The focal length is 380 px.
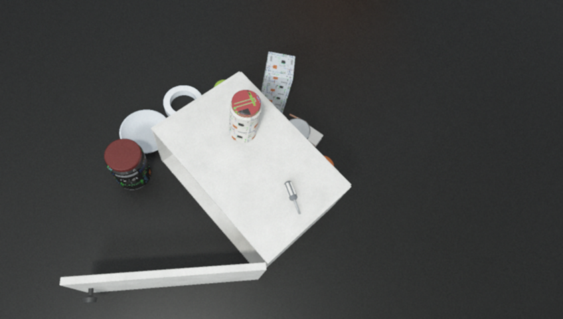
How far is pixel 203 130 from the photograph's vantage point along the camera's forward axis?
0.871 meters

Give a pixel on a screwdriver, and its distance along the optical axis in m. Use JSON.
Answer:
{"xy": [291, 194], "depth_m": 0.821}

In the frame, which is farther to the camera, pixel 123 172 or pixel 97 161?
pixel 97 161

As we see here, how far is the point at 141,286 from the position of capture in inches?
33.42

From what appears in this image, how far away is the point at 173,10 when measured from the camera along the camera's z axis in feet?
4.014

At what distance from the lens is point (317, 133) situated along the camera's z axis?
108.9cm

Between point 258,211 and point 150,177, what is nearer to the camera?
point 258,211

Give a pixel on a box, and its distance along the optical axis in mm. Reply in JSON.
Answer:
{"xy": [278, 78], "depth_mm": 941}

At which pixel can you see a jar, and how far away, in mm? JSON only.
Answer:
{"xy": [127, 163], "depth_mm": 863}

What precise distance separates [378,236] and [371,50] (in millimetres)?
628

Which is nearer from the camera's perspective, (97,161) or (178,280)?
(178,280)

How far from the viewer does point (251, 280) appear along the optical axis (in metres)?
0.930

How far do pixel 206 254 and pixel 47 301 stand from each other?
0.358 meters

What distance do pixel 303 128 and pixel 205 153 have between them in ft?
0.887

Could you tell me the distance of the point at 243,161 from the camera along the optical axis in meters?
0.856

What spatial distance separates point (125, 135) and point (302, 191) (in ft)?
1.670

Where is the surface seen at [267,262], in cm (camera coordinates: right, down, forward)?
(-2.9, 20.9, 77.5)

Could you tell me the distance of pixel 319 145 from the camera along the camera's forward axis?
1109 millimetres

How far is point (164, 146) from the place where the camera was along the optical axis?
951mm

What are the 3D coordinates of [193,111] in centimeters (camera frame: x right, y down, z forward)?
(-20.5, -11.2, 88.7)

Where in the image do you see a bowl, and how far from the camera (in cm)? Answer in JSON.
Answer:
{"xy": [141, 129], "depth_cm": 104.0}
